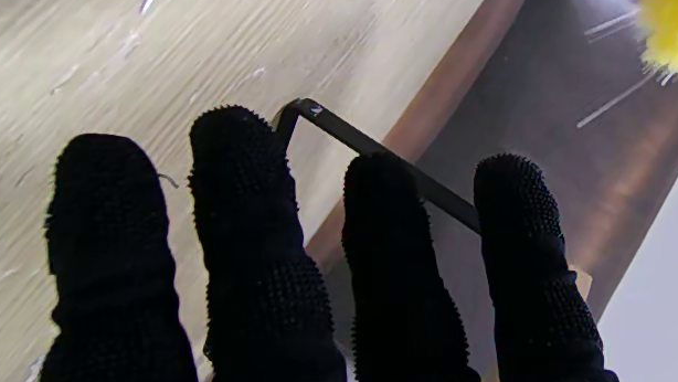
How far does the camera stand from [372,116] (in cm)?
42.6

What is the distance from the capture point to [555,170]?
1.514 feet

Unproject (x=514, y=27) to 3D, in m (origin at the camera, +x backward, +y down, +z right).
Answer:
(-0.494, -0.140, 0.149)

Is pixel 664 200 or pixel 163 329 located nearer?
pixel 163 329

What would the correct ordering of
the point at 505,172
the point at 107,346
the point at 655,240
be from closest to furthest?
the point at 107,346, the point at 505,172, the point at 655,240

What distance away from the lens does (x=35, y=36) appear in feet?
0.496

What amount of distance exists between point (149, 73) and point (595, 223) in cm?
36.6

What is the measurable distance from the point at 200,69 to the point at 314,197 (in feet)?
0.664

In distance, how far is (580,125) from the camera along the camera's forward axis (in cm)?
46.6

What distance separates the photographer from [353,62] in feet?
1.103

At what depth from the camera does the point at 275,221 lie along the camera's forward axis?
9.8cm

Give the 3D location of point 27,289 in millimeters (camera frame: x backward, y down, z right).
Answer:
(-212, 31, -99)

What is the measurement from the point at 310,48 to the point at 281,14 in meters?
0.041

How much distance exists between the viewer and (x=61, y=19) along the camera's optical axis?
0.154 metres

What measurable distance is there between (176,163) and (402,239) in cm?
15.7

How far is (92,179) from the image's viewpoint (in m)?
0.093

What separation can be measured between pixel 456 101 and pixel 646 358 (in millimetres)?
245

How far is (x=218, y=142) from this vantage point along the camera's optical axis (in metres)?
0.100

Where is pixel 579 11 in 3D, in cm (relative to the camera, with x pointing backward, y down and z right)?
(-48.5, -15.3, 20.4)

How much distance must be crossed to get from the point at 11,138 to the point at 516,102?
393 millimetres

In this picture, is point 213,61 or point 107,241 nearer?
point 107,241

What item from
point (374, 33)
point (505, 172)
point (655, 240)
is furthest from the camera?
point (655, 240)
